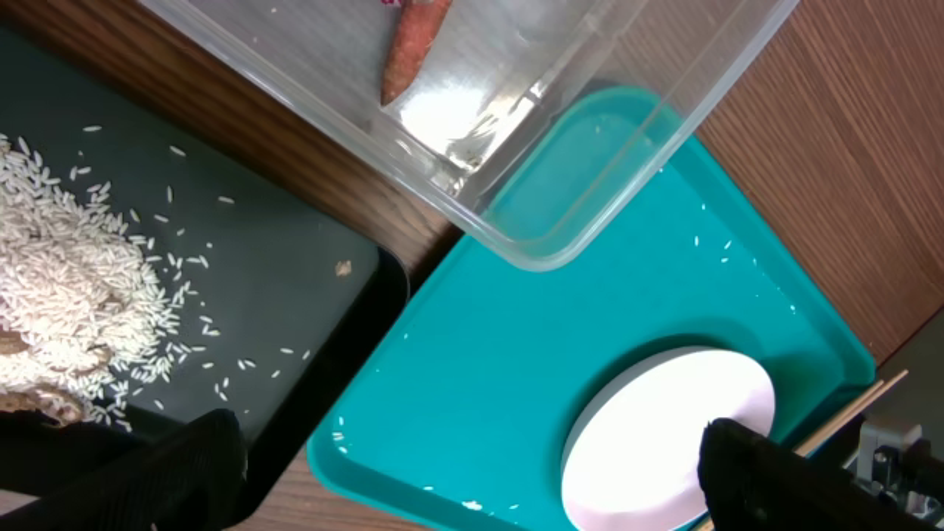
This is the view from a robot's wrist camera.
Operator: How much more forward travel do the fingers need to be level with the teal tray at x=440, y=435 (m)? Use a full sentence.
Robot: Only counting the approach direction, the teal tray at x=440, y=435 is forward of the fingertip plane by 0.169 m.
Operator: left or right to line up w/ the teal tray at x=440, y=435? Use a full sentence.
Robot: To center on the teal tray at x=440, y=435, the arm must translate left.
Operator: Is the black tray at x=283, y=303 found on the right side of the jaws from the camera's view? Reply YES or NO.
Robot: NO
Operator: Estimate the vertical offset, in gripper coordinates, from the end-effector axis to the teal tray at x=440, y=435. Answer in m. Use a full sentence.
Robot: In the tool frame, the vertical correction needed to align with the teal tray at x=440, y=435 is 0.171 m down.
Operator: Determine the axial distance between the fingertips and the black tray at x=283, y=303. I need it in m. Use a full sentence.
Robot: Measured along the approach axis, the fingertips are short of the black tray at x=283, y=303 by 0.149 m.
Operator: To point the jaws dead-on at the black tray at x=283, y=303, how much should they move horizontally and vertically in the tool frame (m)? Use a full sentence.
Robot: The sideways and vertical offset from the gripper's axis to the black tray at x=283, y=303 is 0.101 m to the left and 0.057 m down.
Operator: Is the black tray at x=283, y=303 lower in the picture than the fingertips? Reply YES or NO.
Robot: NO.
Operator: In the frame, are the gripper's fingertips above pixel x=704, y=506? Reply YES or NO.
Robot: YES.
